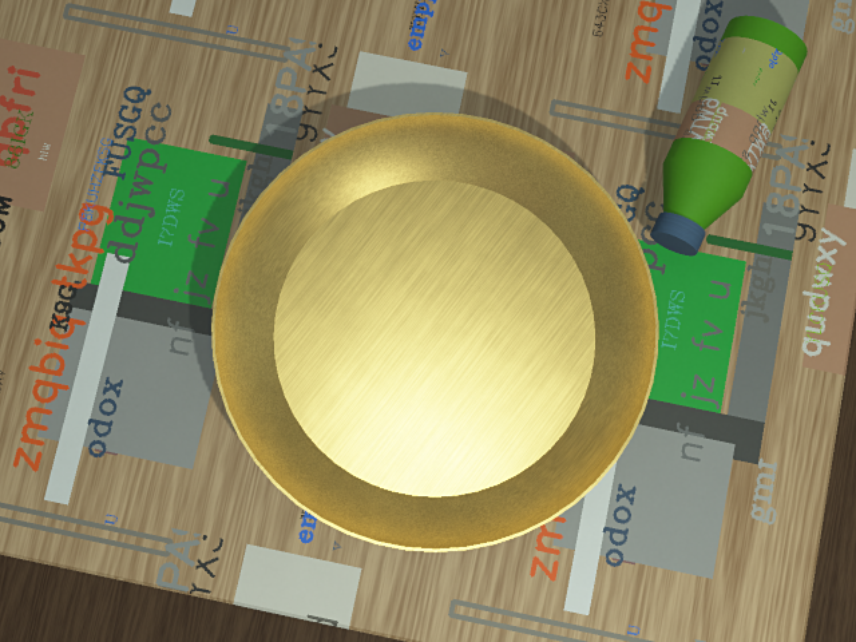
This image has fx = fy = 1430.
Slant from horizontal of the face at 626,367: 43 deg
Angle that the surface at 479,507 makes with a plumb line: 51 deg
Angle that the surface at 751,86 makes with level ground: 3 deg
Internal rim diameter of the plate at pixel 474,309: 26 centimetres
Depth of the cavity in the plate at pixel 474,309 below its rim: 3 centimetres
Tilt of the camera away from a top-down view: 11 deg
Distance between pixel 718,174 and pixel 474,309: 16 centimetres
